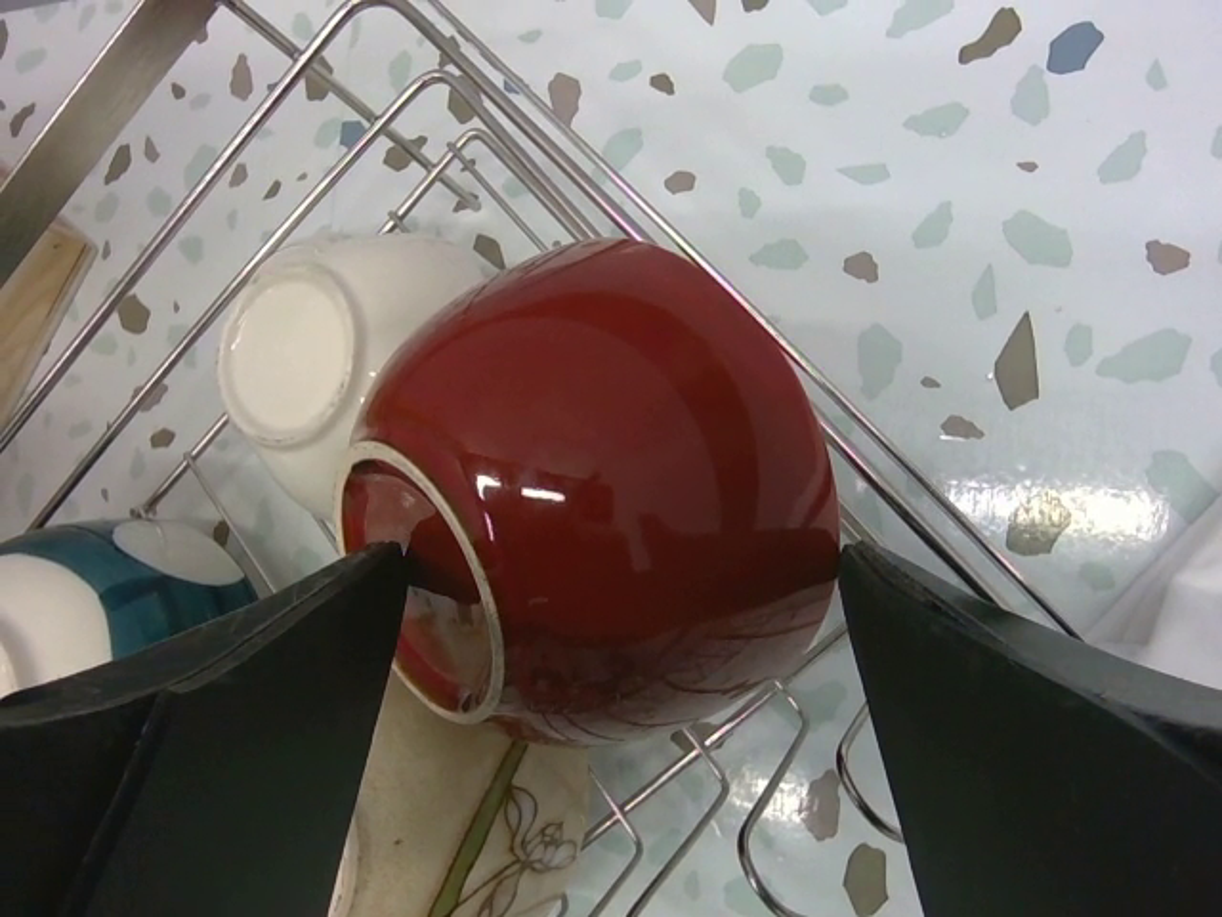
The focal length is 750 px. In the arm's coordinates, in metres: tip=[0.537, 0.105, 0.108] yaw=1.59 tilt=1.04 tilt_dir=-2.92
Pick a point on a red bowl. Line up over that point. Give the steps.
Red bowl: at (587, 453)
Spot straight below the gripper: (619, 560)
Error right in the image ~ 0.004 m
Error up in the image ~ 0.018 m
Image right, in the arm's axes = (cos(yaw), sin(yaw)) = (cos(1.59), sin(1.59)) = (-0.019, 1.000)
Image up, in the arm's axes = (-sin(yaw), cos(yaw)) = (-1.000, -0.019)
Move = error right * image right + error up * image up = 0.004 * (-0.019, 1.000) + 0.018 * (-1.000, -0.019) = (-0.018, 0.004) m
New position = tip + move = (0.537, 0.105) + (-0.018, 0.004) = (0.519, 0.109) m
Distance to move = sqrt((-0.018)**2 + 0.004**2) = 0.018 m
Already lined up (within 0.02 m)? 0.018 < 0.02, so yes
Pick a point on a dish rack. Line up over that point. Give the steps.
Dish rack: at (569, 195)
Spot straight below the gripper: (619, 560)
Error right in the image ~ -0.049 m
Error up in the image ~ 0.126 m
Image right, in the arm's axes = (cos(yaw), sin(yaw)) = (cos(1.59), sin(1.59)) = (-0.019, 1.000)
Image up, in the arm's axes = (-sin(yaw), cos(yaw)) = (-1.000, -0.019)
Move = error right * image right + error up * image up = -0.049 * (-0.019, 1.000) + 0.126 * (-1.000, -0.019) = (-0.125, -0.051) m
New position = tip + move = (0.537, 0.105) + (-0.125, -0.051) = (0.412, 0.054) m
Distance to move = sqrt((-0.125)**2 + (-0.051)**2) = 0.135 m
Already lined up (within 0.02 m)? 0.135 >= 0.02, so no
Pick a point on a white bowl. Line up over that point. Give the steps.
White bowl: at (325, 314)
Spot straight below the gripper: (619, 560)
Error right in the image ~ -0.094 m
Error up in the image ~ 0.069 m
Image right, in the arm's axes = (cos(yaw), sin(yaw)) = (cos(1.59), sin(1.59)) = (-0.019, 1.000)
Image up, in the arm's axes = (-sin(yaw), cos(yaw)) = (-1.000, -0.019)
Move = error right * image right + error up * image up = -0.094 * (-0.019, 1.000) + 0.069 * (-1.000, -0.019) = (-0.067, -0.095) m
New position = tip + move = (0.537, 0.105) + (-0.067, -0.095) = (0.470, 0.010) m
Distance to move = sqrt((-0.067)**2 + (-0.095)**2) = 0.116 m
Already lined up (within 0.02 m)? 0.116 >= 0.02, so no
